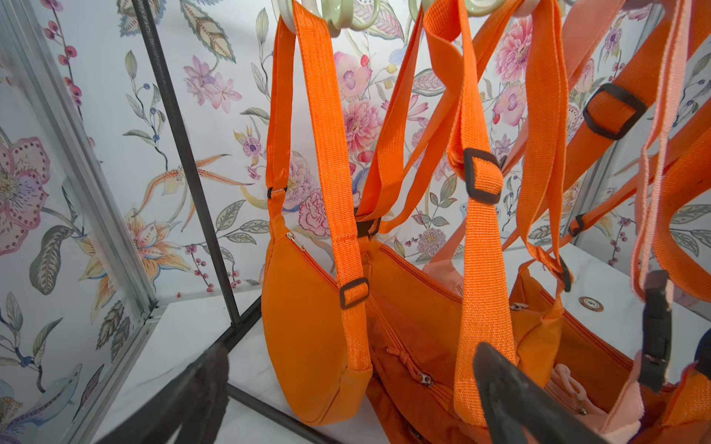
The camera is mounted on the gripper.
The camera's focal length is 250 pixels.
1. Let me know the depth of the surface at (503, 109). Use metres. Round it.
0.60 m
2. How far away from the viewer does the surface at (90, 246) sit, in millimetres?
463 mm
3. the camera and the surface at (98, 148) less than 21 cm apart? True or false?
false
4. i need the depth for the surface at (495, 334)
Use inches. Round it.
6 in
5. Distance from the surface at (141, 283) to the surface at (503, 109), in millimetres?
910 mm
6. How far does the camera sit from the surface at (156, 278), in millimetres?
572 mm
